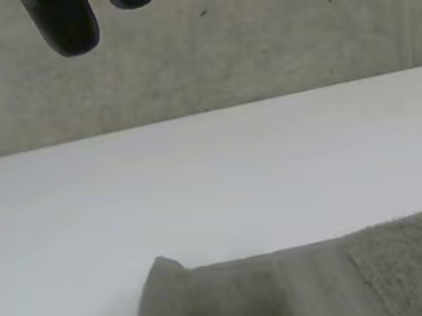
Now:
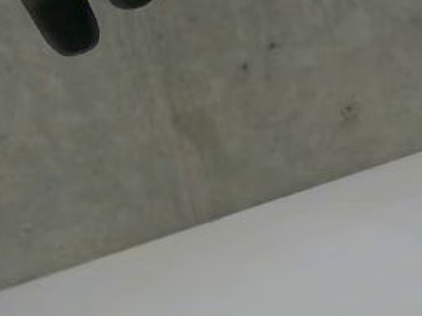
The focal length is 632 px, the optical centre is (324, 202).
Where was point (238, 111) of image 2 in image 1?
out of view
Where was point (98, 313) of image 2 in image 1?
[334, 130]
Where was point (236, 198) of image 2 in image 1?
out of view
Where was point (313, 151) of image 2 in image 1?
out of view
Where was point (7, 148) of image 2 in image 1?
out of view
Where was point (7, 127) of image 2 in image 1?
out of view
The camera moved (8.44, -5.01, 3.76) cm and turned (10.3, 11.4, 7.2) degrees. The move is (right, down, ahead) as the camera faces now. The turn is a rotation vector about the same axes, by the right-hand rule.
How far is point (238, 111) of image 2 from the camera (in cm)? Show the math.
Same point in image 1: out of view, so can't triangulate
Depth ≈ 68.5 cm
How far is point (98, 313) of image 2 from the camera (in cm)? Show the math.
Same point in image 1: (334, 130)
Lens distortion: small
With the camera's turn undone = (334, 130) rotated by (-10.3, -11.4, -7.2) degrees = (205, 251)
Disparity in x = 205 − 98 = 107 px
Pixels from centre = 205 − 324 = -119 px
Depth = (focal length × move right − pixels from centre × move ahead) ÷ disparity = (632 × 8.44 − (-119) × 3.76) ÷ 107 = (5334.08 − (-447.44)) ÷ 107 = 5781.52 ÷ 107 = 54.0 cm
